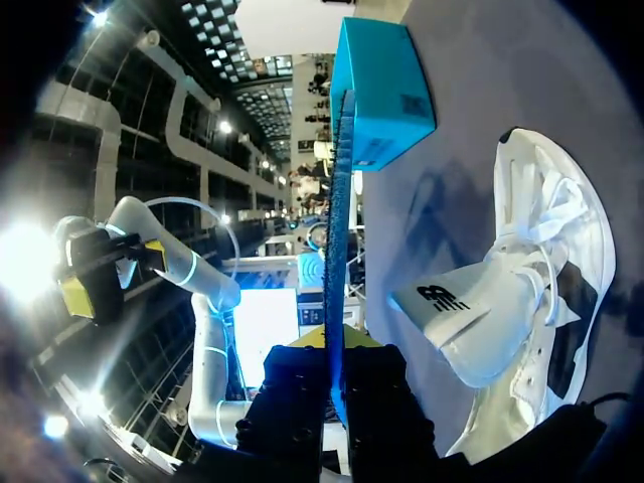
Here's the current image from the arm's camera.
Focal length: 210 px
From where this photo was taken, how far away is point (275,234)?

7.37 m

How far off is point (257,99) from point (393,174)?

8.17 m

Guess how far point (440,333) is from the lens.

0.07 m

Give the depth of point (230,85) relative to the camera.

5.30 m

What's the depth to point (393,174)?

0.52 m

